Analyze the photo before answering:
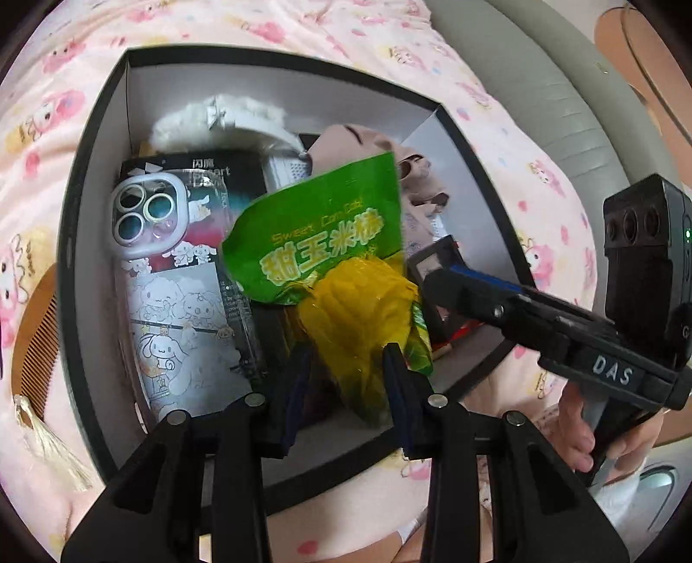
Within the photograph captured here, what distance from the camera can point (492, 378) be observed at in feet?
0.85

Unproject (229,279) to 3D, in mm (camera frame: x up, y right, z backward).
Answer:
(2, -59, -128)

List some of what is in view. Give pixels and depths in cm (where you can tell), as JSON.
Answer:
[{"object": "wooden comb", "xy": [36, 346]}, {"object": "clear case", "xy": [146, 216]}, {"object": "black box", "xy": [87, 242]}, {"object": "cartoon-printed card", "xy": [181, 338], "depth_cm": 10.6}, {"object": "small black-framed mirror", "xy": [427, 264]}]

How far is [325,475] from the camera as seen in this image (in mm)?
74

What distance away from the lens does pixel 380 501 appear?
153 millimetres

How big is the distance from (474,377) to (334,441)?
7.9cm

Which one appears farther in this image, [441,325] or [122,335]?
[441,325]

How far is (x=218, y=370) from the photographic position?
11.1 cm

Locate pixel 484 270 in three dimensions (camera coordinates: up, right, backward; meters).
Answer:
(0.014, 0.139, -0.238)

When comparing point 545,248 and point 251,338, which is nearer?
point 251,338

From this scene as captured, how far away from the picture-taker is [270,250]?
126 mm

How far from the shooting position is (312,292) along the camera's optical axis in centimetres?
13.0

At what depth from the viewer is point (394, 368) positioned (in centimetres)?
9.5

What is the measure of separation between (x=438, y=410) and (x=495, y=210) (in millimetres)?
213

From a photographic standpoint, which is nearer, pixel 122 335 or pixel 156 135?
pixel 122 335

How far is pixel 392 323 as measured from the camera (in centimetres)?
12.9

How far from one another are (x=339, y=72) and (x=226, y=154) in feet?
0.36
